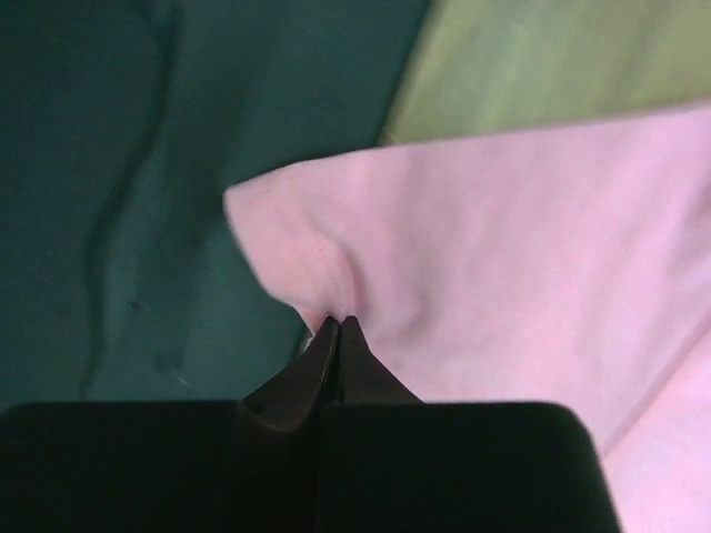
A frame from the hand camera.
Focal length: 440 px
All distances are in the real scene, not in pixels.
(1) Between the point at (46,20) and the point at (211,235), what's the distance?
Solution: 7.7cm
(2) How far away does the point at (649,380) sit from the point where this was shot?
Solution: 15.8cm
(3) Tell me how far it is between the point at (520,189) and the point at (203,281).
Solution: 11.1cm
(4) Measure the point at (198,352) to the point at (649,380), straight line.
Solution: 16.6cm
